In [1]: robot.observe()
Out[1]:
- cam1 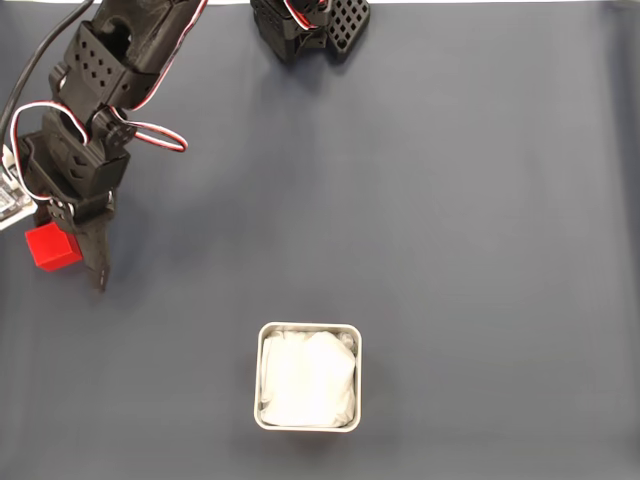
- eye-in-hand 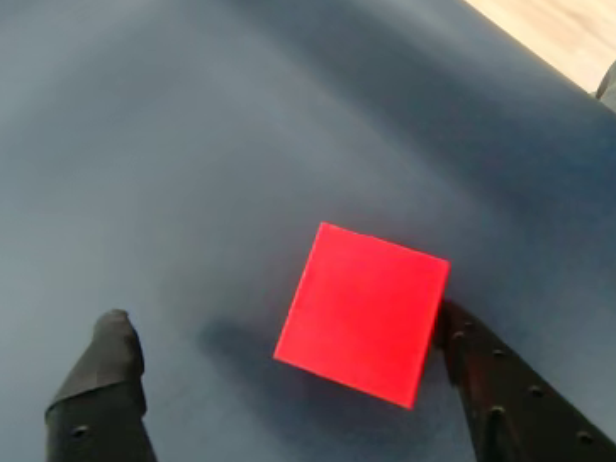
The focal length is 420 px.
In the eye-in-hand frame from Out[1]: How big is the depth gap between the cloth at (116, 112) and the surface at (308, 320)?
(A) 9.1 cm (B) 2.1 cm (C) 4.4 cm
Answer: C
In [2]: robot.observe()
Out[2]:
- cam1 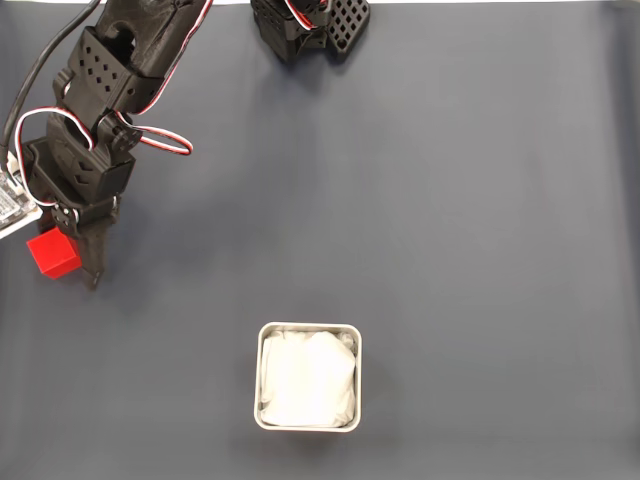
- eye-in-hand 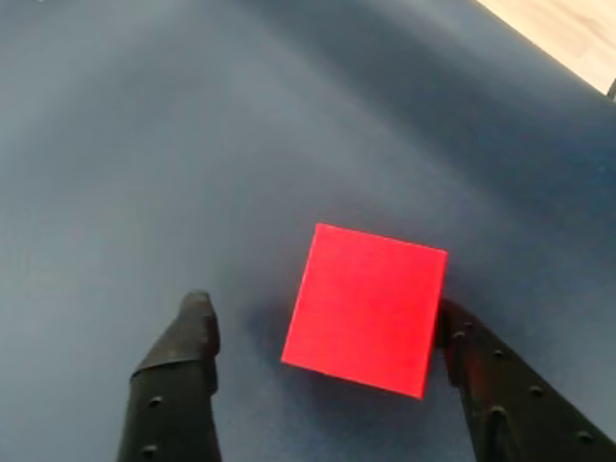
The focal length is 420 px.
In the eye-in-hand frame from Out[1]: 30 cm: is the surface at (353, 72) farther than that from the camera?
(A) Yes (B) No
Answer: B
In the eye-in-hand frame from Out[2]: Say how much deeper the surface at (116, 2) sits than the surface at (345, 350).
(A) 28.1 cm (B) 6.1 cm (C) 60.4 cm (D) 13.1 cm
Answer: B
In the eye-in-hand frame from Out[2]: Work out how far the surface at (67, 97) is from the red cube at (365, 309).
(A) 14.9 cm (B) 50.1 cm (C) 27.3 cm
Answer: A
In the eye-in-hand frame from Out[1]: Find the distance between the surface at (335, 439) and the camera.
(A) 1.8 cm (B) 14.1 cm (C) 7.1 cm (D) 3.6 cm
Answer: B
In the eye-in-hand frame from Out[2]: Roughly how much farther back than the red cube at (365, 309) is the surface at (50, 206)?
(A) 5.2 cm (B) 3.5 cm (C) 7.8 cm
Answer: A
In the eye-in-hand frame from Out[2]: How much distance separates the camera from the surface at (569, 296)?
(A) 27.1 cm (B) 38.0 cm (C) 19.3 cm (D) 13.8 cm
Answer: D
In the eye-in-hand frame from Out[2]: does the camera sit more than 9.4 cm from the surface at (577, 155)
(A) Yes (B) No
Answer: A
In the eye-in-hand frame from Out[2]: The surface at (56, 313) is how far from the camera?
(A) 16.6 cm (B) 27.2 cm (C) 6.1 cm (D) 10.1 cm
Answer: A
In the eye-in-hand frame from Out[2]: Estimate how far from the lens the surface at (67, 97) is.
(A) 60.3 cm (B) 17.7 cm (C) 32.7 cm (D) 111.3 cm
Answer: B
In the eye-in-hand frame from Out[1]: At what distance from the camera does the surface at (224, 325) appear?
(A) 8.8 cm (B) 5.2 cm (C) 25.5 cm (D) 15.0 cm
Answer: D
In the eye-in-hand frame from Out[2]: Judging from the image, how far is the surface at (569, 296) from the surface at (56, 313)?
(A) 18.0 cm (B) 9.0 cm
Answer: A
